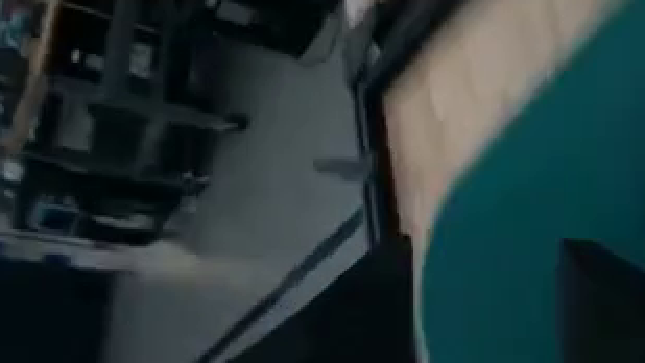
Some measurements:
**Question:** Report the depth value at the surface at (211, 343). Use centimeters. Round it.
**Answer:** About 352 cm.

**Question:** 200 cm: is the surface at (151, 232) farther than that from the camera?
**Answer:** Yep.

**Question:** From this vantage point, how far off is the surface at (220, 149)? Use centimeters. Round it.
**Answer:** About 415 cm.

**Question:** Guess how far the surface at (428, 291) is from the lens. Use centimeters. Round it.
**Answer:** About 27 cm.

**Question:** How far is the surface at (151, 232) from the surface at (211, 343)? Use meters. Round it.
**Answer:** About 1.38 m.

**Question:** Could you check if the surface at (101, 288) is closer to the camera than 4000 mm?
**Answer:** Nope.

